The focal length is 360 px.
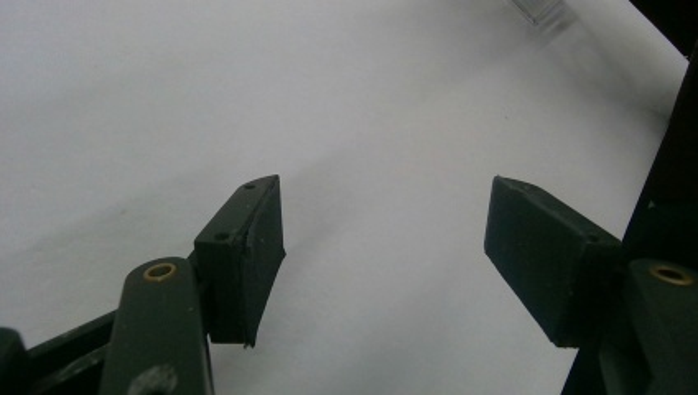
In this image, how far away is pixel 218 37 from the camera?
0.581 ft

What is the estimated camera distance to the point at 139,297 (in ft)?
0.20

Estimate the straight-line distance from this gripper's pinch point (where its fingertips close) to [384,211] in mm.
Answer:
64

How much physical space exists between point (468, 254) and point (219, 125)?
0.14 metres

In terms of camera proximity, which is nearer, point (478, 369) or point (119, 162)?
point (119, 162)

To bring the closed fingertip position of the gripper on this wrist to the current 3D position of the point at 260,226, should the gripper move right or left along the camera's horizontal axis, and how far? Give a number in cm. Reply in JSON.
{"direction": "left", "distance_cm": 3.1}

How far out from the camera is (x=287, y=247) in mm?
149

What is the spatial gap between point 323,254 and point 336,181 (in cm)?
3.6

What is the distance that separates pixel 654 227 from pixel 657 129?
12.1cm

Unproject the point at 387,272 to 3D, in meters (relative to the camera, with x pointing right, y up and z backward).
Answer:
(0.017, -0.034, -0.162)

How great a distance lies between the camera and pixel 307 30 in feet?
0.67

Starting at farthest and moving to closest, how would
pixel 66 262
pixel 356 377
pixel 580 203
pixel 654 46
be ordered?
pixel 654 46 → pixel 580 203 → pixel 356 377 → pixel 66 262

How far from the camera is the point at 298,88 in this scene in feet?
0.60

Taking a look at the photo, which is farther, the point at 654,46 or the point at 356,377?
the point at 654,46

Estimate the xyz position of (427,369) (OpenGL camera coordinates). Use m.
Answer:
(0.033, -0.073, -0.152)

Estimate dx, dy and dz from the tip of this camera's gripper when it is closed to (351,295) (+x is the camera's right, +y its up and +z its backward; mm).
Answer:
(-9, -39, -40)

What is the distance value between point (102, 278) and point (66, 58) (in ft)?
0.30

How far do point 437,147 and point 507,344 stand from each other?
0.11 metres

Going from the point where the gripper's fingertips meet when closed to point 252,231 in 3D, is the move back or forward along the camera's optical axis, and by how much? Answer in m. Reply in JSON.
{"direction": "back", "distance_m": 0.033}

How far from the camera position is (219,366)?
0.12 m

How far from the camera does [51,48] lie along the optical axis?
143 mm

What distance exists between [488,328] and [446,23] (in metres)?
0.21

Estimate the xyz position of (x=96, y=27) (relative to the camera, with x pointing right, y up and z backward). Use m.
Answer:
(-0.110, 0.074, -0.154)

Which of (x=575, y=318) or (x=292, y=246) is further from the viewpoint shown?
(x=292, y=246)

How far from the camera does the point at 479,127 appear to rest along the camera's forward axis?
22.9 centimetres

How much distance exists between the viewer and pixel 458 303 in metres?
0.17

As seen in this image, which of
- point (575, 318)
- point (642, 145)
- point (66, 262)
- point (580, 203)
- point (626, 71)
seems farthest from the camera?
point (626, 71)
